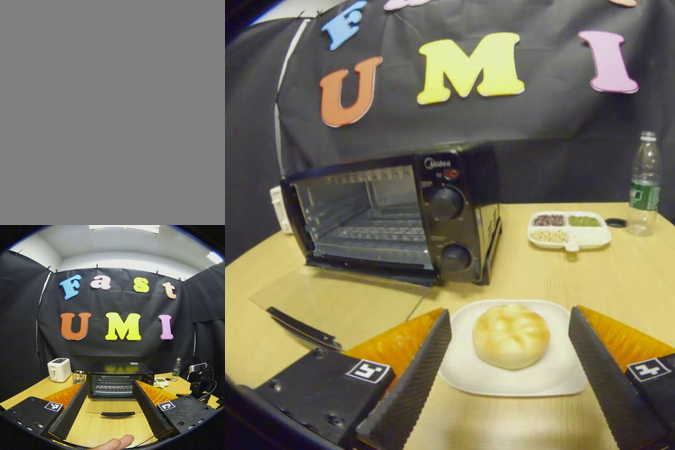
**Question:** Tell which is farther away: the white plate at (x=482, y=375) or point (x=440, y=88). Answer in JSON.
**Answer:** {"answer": "point (x=440, y=88)"}

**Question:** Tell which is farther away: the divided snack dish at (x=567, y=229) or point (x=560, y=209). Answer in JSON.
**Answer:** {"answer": "point (x=560, y=209)"}

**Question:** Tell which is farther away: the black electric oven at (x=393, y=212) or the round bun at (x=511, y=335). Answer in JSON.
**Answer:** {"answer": "black electric oven"}

